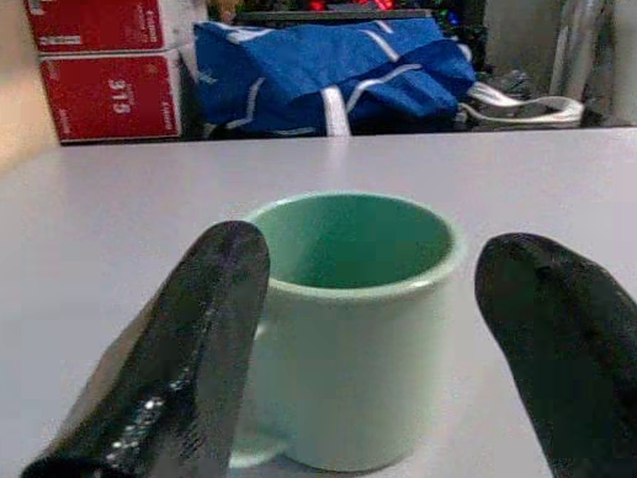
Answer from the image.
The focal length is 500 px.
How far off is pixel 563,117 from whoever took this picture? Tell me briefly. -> About 677 millimetres from the camera.
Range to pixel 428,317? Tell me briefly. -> 161 millimetres, roughly.
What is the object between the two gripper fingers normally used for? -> Holding beverages for drinking.
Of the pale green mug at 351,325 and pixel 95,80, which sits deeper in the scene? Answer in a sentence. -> Pixel 95,80 is further.
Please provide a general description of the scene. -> A pale green mug stands on a smooth, light-coloured surface between two black gripper fingers. Behind it are a blue fabric item with white straps and, to the left, stacked red and white boxes. Some coloured lights are visible in the background.
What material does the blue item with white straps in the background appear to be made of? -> It appears to be made of fabric.
